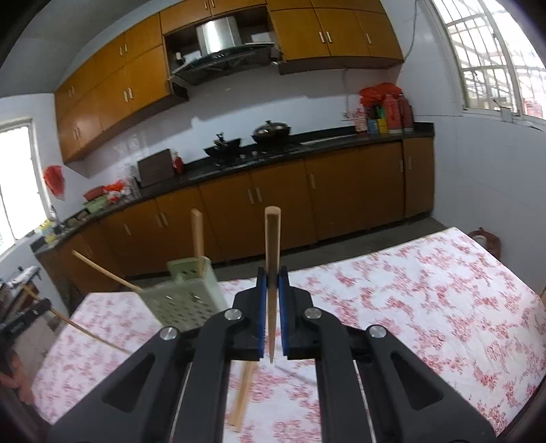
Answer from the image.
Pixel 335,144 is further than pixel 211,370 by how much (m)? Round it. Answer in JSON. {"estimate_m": 1.3}
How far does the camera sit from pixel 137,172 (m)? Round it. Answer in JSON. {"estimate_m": 1.9}
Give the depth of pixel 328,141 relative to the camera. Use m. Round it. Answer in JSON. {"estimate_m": 1.6}
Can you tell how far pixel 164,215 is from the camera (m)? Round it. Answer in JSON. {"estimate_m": 1.5}
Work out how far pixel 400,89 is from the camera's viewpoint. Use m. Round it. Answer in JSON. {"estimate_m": 1.4}
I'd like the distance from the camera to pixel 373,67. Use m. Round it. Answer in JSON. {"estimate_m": 1.5}
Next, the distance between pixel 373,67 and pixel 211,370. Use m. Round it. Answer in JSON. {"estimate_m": 2.4}
